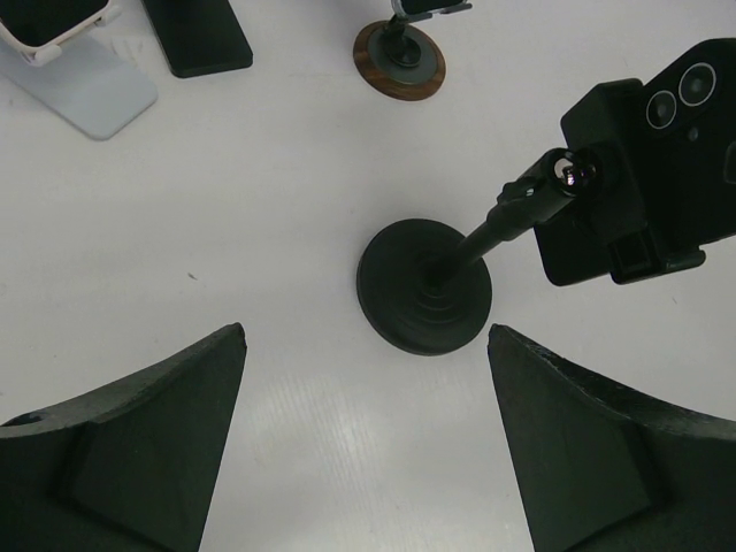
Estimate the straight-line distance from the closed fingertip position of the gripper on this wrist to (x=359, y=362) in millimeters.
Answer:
187

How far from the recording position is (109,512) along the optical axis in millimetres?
74

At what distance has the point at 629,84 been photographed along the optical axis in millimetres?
204

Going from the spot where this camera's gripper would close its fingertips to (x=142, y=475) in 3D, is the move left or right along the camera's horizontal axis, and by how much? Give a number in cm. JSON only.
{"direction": "left", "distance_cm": 4.1}

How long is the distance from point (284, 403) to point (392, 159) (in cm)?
22.6

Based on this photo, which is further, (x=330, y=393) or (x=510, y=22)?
(x=510, y=22)

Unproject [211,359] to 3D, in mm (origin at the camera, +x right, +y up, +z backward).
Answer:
(-43, -20, -120)

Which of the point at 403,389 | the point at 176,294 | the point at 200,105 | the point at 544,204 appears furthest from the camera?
the point at 200,105

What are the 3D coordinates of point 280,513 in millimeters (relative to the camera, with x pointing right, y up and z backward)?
(-58, -147, -287)

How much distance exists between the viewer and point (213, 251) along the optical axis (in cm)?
33.0

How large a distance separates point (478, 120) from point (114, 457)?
43.8 centimetres

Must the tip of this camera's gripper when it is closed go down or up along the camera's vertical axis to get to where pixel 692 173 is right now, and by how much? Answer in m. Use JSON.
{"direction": "up", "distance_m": 0.062}

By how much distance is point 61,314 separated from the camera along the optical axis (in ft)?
0.95

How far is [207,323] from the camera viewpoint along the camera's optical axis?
0.31m

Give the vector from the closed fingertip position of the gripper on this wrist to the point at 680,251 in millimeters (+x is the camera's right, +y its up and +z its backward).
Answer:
(135, 31, -43)

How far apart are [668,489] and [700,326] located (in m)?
0.47

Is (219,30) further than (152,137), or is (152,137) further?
(219,30)

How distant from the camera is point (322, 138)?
1.268ft

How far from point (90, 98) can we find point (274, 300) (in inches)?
8.18

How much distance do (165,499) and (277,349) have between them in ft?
0.75

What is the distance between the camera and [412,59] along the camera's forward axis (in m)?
0.43

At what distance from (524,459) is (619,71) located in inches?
22.28

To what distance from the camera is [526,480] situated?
0.12 m

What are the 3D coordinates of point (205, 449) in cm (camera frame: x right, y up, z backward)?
(-4.3, -4.3, -11.5)

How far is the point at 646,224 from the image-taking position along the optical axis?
0.20 meters

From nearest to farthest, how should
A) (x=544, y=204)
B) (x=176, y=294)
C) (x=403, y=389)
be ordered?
(x=544, y=204) < (x=176, y=294) < (x=403, y=389)

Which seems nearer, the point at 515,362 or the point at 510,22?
the point at 515,362
